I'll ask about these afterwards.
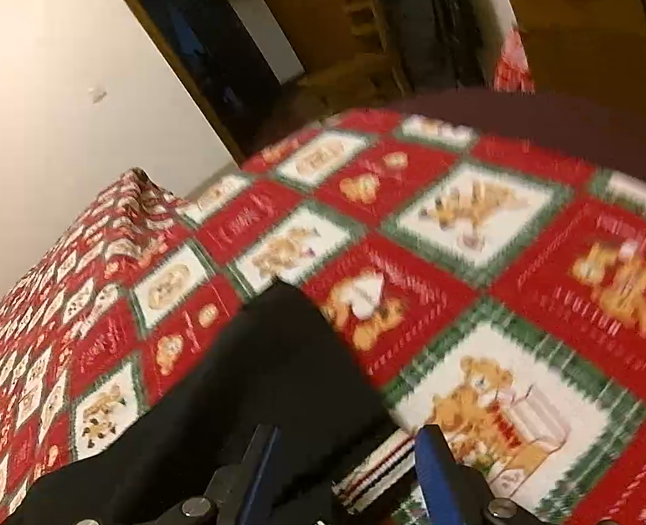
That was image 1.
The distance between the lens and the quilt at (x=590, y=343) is 4.9 inches.
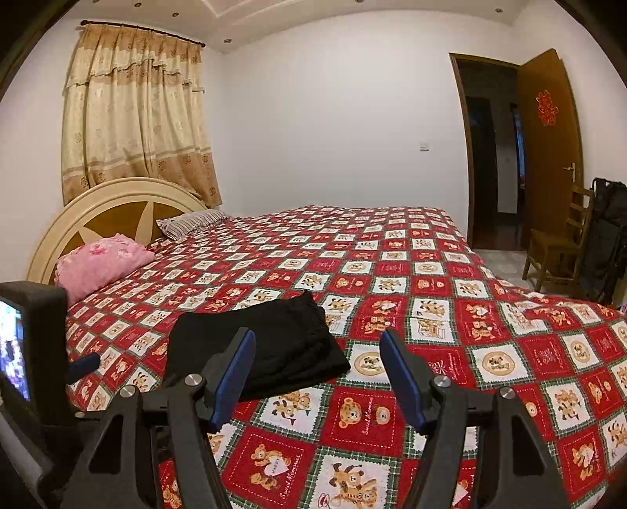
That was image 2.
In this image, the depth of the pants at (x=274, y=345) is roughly 14.3 inches.
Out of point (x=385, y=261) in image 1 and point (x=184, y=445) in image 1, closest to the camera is point (x=184, y=445) in image 1.
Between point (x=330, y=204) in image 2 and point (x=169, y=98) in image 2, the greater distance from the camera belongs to point (x=330, y=204) in image 2.
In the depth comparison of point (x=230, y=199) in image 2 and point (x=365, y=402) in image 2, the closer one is point (x=365, y=402) in image 2.
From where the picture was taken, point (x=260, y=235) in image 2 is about 45.8 inches away.
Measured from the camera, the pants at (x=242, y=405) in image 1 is 6.8 inches away.
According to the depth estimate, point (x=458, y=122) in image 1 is 12.0 inches from the camera.
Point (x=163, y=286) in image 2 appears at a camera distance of 28.4 inches.
